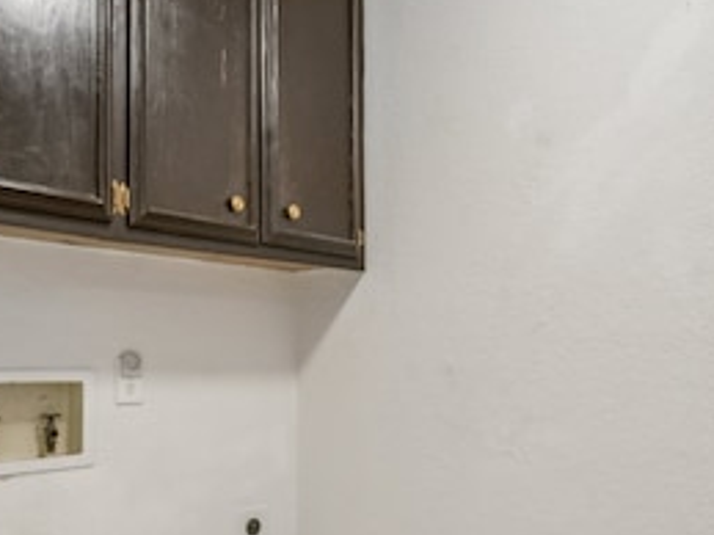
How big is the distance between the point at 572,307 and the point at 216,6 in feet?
3.53

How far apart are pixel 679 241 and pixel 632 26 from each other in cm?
46

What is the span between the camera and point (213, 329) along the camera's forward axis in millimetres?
1703

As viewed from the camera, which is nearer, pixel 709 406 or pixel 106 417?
pixel 709 406

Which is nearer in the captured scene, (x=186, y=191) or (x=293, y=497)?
(x=186, y=191)

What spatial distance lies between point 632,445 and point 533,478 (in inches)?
9.2

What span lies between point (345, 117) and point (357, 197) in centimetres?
23

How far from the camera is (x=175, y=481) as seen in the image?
1.54 metres

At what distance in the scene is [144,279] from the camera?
61.6 inches

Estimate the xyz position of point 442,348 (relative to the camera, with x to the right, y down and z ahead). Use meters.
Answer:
(0.22, 0.24, 1.55)

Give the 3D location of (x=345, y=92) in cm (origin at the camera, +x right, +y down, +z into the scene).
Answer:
(-5, -46, 180)

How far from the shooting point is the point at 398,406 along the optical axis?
1623 mm

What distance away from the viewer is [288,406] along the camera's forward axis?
1.87m

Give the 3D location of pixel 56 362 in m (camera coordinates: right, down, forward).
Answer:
(-0.75, 0.25, 1.36)

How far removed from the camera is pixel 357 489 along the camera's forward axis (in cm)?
168

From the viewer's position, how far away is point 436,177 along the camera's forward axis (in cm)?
164

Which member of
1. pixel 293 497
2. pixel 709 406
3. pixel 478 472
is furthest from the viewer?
pixel 293 497

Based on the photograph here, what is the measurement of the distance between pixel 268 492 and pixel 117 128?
1.16 m

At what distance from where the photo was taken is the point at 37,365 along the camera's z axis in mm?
1330

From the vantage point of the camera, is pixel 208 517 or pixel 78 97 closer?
pixel 78 97

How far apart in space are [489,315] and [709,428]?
20.5 inches

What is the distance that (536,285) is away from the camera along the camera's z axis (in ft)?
4.62

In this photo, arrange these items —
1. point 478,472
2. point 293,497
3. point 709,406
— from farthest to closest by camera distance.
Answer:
1. point 293,497
2. point 478,472
3. point 709,406
